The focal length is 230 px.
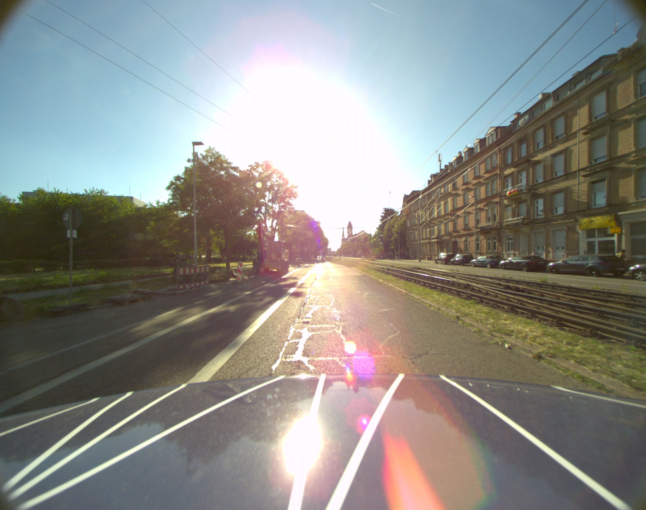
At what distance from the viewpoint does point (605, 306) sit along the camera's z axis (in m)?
6.48

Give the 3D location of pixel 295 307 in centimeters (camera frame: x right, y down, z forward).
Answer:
(-94, 176, 773)

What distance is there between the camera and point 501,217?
96.9ft

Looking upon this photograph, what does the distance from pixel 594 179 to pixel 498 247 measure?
1229 cm

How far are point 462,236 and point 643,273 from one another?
26.3m

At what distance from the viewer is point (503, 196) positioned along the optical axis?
29.1 metres

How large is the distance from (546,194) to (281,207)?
3370 centimetres

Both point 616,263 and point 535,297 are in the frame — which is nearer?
point 535,297

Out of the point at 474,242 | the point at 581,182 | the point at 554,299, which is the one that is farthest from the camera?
the point at 474,242

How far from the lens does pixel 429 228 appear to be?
1978 inches

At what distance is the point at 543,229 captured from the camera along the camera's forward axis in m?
23.7

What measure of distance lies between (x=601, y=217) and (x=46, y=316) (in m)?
32.3

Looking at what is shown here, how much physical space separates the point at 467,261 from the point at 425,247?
2288cm

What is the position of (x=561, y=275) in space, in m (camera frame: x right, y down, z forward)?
(16.70, 1.47, 16.26)

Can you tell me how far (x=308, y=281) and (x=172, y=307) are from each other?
8487 mm

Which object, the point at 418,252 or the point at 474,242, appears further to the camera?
the point at 418,252

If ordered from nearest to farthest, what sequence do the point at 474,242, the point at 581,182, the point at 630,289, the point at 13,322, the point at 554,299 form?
1. the point at 13,322
2. the point at 554,299
3. the point at 630,289
4. the point at 581,182
5. the point at 474,242

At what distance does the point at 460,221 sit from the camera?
38720 mm

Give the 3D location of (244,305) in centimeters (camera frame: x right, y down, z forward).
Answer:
(-296, 189, 857)

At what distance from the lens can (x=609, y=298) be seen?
25.1ft

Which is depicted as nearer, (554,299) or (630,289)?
(554,299)

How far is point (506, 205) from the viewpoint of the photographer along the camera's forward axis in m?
28.8

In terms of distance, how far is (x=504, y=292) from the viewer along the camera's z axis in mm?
8357
